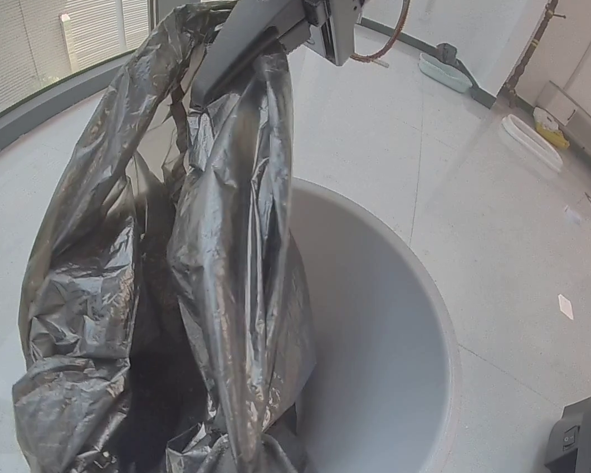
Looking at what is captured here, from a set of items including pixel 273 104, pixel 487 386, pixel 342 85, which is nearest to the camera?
pixel 273 104

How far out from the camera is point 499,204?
0.819m

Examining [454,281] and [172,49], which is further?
[454,281]

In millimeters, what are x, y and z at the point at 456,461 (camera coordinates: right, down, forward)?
(258, 315, 329)

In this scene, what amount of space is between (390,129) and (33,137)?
991 mm

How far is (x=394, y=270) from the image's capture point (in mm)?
190

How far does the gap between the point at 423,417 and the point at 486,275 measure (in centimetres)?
58.2

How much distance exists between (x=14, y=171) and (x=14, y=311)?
1.210ft

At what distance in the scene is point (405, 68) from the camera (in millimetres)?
1488

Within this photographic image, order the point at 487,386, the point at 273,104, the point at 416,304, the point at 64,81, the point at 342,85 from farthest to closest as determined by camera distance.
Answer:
1. the point at 342,85
2. the point at 64,81
3. the point at 487,386
4. the point at 416,304
5. the point at 273,104

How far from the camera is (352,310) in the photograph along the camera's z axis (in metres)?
0.213

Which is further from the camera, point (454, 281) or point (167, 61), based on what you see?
point (454, 281)

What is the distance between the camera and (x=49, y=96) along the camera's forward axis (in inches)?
22.37

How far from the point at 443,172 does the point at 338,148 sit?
0.330m

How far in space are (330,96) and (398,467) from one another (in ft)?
3.247

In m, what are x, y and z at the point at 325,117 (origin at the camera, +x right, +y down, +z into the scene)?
(0.092, -0.339, 0.820)

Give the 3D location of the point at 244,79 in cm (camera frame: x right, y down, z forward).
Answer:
(-2.1, -7.5, 13.0)

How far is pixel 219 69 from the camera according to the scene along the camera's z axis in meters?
0.127

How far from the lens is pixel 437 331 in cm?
15.9

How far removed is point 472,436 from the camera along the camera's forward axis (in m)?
0.360

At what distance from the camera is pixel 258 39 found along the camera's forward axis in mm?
120

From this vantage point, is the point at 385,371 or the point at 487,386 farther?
the point at 487,386

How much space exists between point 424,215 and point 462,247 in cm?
11.2
